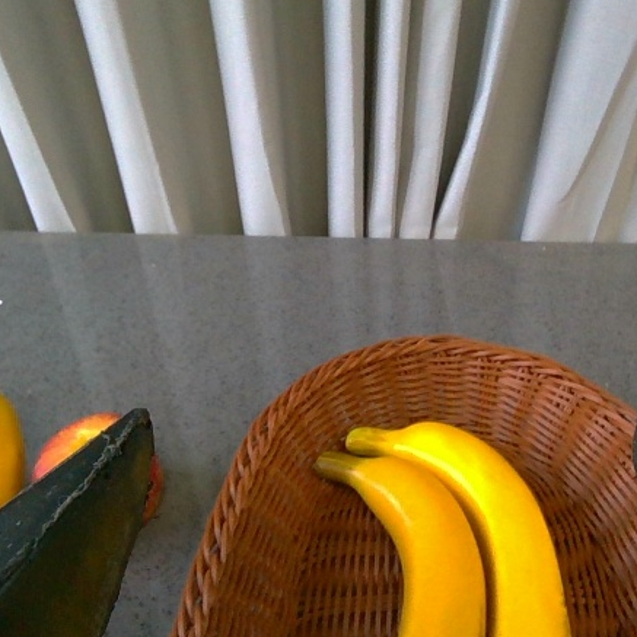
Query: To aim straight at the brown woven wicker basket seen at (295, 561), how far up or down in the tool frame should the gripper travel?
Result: down: 0.207 m
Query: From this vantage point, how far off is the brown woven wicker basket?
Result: 0.310 m
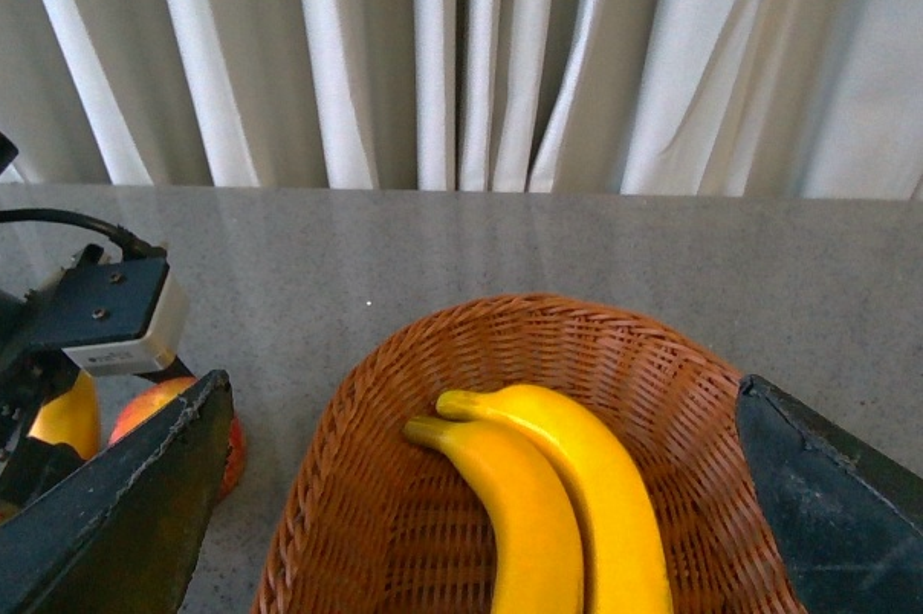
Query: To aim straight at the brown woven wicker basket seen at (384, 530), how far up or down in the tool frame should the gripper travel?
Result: down: 0.207 m
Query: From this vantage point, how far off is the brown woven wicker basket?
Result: 0.309 m
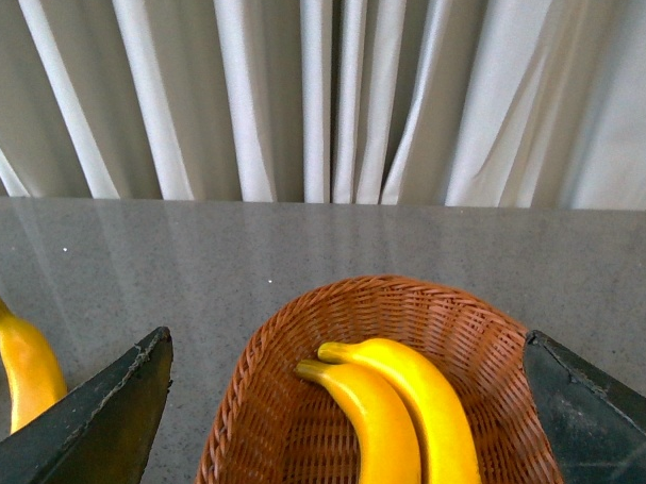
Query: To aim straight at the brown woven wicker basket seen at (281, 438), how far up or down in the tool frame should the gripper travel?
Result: down: 0.209 m
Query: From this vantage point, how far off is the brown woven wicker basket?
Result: 0.312 m
